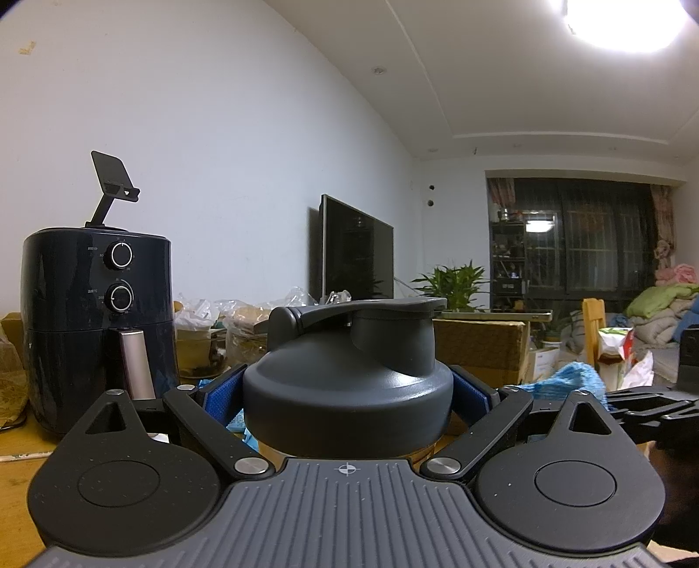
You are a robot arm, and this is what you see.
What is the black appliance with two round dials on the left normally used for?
Air frying food
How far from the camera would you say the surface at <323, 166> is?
roughly 1.66m
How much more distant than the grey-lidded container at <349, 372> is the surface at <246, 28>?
roughly 0.93m
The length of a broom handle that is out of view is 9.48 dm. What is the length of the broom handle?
The broom handle is 9.48 dm long.
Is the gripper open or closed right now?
The gripper is open, with its two jaws spread apart around the dark-lidded object.
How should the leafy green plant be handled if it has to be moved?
Hold it by its base or pot and keep it upright so the leaves aren't crushed.
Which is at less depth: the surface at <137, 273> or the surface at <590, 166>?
the surface at <137, 273>
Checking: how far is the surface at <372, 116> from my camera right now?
roughly 2.20m
